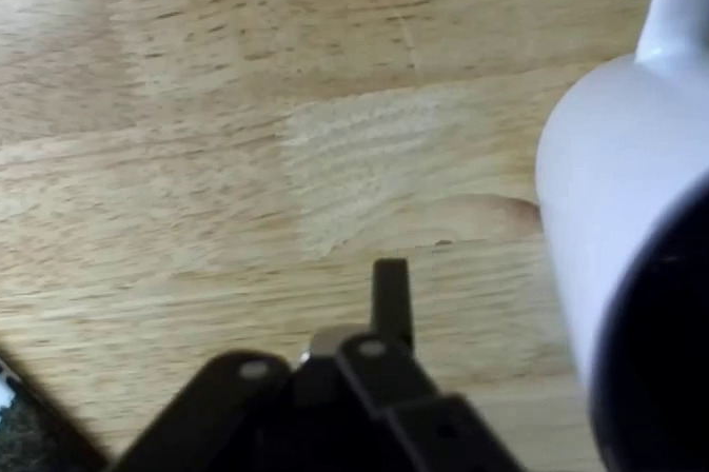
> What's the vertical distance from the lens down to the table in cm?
23.0 centimetres
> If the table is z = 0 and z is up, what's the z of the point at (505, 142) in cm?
0.0 centimetres
